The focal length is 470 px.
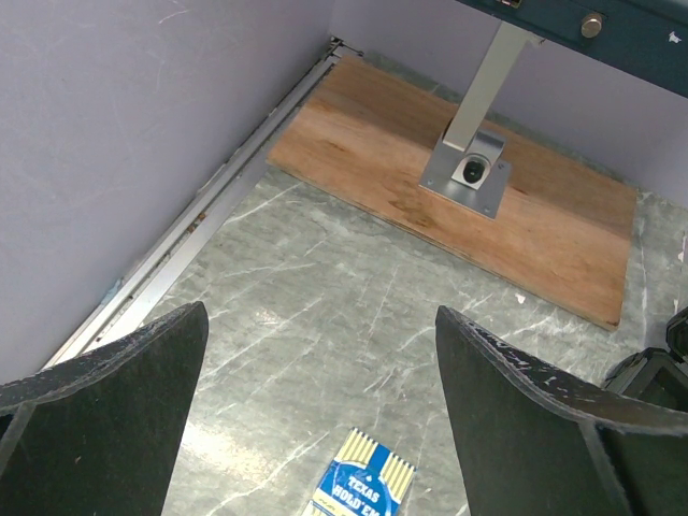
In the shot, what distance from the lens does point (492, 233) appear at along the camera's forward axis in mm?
544

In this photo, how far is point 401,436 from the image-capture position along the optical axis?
16.67 inches

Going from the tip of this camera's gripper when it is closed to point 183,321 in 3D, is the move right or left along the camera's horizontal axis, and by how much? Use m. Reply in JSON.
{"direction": "left", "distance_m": 0.036}

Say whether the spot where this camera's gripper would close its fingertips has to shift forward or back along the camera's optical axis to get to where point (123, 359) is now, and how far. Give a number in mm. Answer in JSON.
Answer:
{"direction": "back", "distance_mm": 56}

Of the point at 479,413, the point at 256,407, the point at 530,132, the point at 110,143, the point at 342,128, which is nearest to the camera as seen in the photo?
the point at 479,413

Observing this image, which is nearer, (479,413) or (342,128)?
(479,413)

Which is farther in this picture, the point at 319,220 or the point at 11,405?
the point at 319,220

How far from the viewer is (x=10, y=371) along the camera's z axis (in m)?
0.39

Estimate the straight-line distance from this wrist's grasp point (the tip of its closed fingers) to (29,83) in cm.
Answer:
25.7

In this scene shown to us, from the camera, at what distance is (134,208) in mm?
444

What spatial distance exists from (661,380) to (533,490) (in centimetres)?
46.9

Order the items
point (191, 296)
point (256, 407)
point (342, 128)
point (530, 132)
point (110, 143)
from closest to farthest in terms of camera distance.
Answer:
point (110, 143), point (256, 407), point (191, 296), point (342, 128), point (530, 132)

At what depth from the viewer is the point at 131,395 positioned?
95 millimetres

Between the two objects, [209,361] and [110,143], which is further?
[209,361]

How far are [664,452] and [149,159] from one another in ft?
1.48

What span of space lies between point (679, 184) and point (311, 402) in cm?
57.3

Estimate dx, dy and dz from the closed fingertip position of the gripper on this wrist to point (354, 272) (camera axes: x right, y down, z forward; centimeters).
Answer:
(1.9, -0.3, 34.9)

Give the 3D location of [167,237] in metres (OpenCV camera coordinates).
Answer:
(-0.193, -0.023, 0.502)

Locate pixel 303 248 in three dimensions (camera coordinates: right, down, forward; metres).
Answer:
(-0.044, -0.010, 0.500)

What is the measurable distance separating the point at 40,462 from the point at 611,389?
1.647 ft

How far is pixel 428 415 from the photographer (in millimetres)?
438

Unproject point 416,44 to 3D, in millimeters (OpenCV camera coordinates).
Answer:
(101, -298, 649)

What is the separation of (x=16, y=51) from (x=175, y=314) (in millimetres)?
236

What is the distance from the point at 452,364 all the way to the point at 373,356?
0.33m

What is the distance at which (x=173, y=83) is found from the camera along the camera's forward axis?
403mm

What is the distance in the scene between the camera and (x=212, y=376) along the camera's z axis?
0.42 meters

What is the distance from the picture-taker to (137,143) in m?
0.40
